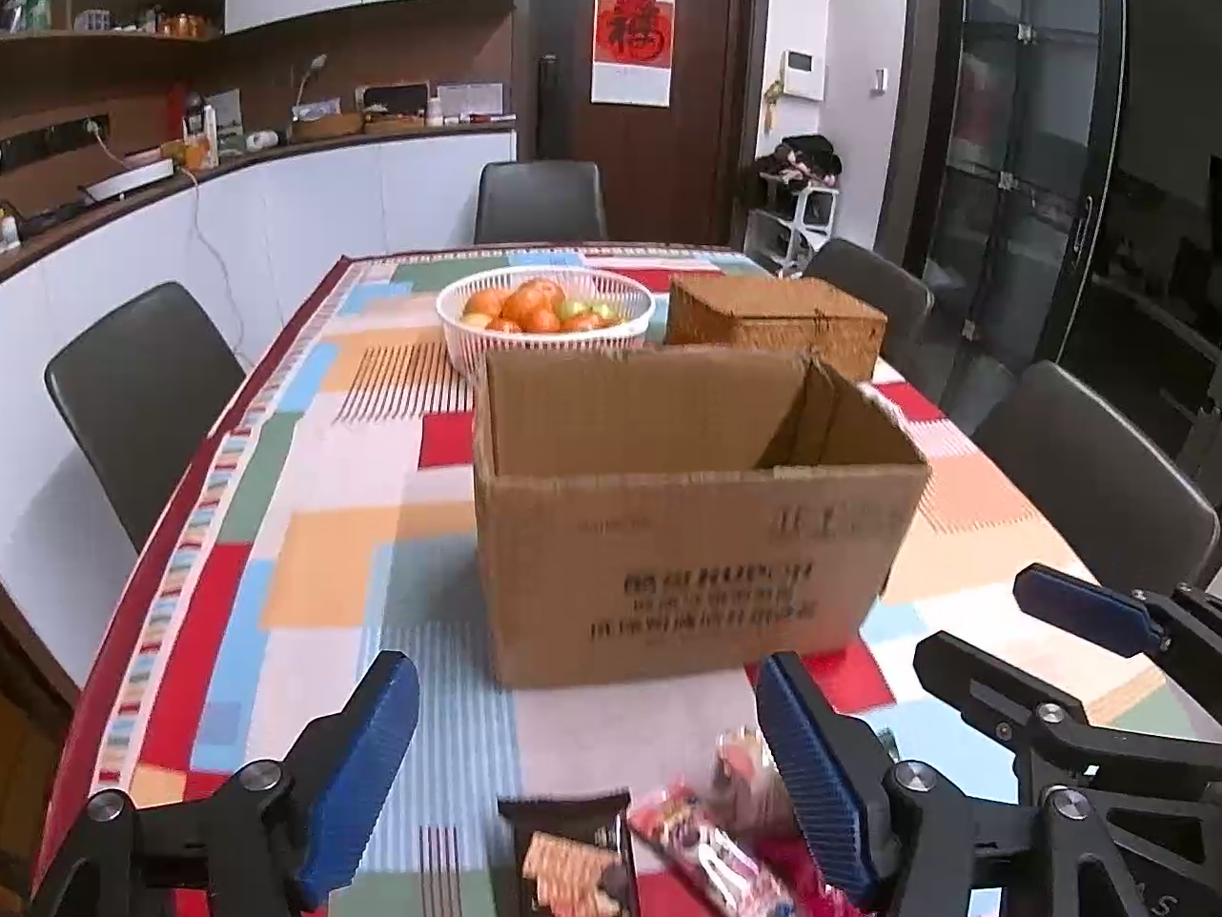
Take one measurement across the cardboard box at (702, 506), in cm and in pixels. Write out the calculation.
Real span ≈ 20.4 cm
Edges: (699, 346), (706, 671)
Apparent span = √((706 - 699)² + (671 - 346)²) = 325 px
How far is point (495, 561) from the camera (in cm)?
26.3
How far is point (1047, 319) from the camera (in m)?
1.14
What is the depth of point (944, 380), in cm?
165.7
